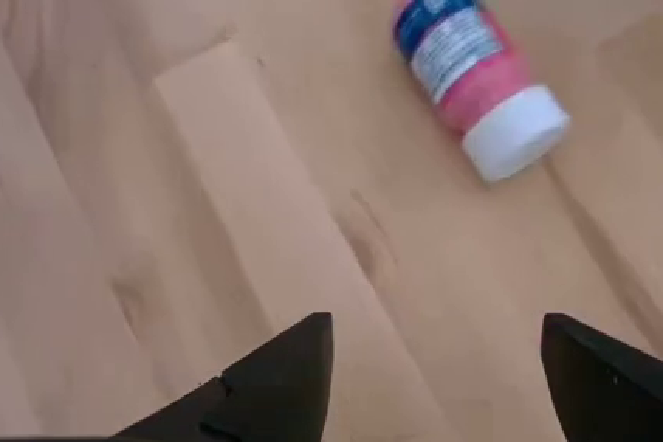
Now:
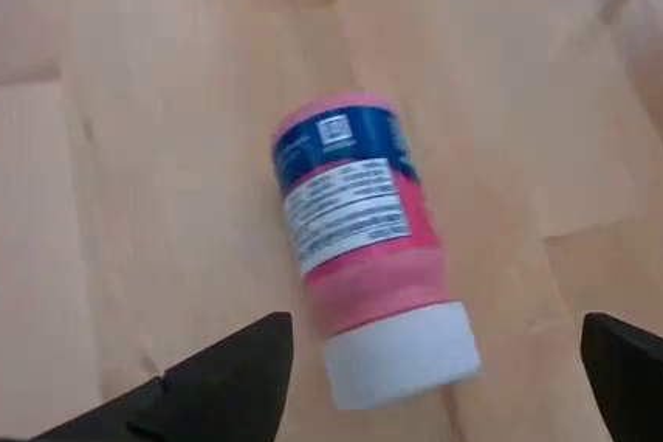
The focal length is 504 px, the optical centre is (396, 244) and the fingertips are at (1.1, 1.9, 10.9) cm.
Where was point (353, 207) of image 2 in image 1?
[461, 42]
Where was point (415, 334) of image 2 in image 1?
[519, 106]
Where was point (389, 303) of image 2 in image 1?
[498, 95]
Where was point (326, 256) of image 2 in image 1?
[451, 81]
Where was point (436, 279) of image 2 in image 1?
[524, 75]
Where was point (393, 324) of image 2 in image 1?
[504, 108]
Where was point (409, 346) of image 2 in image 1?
[518, 113]
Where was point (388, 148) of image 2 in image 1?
[470, 0]
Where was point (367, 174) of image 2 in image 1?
[465, 18]
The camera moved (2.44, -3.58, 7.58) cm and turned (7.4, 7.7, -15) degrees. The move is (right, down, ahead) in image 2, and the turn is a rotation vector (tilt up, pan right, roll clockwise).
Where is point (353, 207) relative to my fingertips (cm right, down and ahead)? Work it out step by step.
In image 1: (461, 42)
Lens distortion: small
Corrected for the turn = (461, 42) rotated by (-7.4, -7.7, 15) degrees = (431, 129)
Shift in x = 431 - 353 = 78 px
Pixels from centre = 431 - 396 = 35 px
Depth = (focal length × move right - pixels from centre × move ahead) / shift = (504 × 2.44 - 35 × 7.58) / 78 = (1229.76 - 265.3) / 78 = 964.46 / 78 = 12.4 cm
Right of the camera = (x - centre x) × depth / focal length = (353 - 396) × 12.4 / 504 = -1.1 cm
Down from the camera = (y - centre y) × depth / focal length = (207 - 244) × 12.4 / 504 = -0.9 cm
Offset = (right, down, depth) - fingertips = (-1.1, -0.9, 12.4) - (1.1, 1.9, 10.9) = (-2.2, -2.8, 1.5) cm
Between the fingers? no
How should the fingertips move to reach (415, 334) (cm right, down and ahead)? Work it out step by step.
In image 1: (519, 106)
Lens distortion: small
Corrected for the turn = (519, 106) rotated by (-7.4, -7.7, 15) degrees = (469, 202)
Shift in y = 202 - 334 = -132 px
Pixels from centre = 202 - 244 = -42 px
Depth = (focal length × move down - pixels from centre × move ahead) / shift = (504 × (-3.58) - (-42) × 7.58) / (-132) = (-1804.32 - (-318.36)) / (-132) = -1485.96 / (-132) = 11.3 cm
Right of the camera = (x - centre x) × depth / focal length = (415 - 396) × 11.3 / 504 = 0.4 cm
Down from the camera = (y - centre y) × depth / focal length = (334 - 244) × 11.3 / 504 = 2.0 cm
Offset = (right, down, depth) - fingertips = (0.4, 2.0, 11.3) - (1.1, 1.9, 10.9) = (-0.7, 0.1, 0.4) cm
Between the fingers? yes
